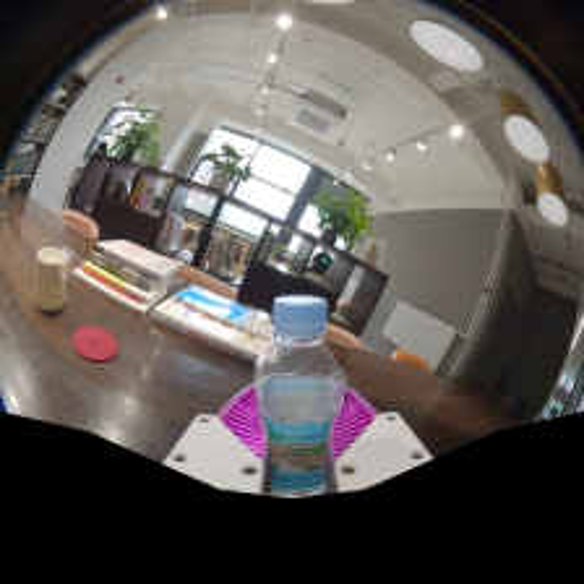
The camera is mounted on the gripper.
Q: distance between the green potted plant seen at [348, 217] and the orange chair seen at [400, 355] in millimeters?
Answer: approximately 1164 mm
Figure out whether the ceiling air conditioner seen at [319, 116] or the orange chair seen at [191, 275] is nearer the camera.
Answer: the orange chair
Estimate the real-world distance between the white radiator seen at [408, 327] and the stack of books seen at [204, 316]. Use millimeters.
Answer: approximately 3738 mm
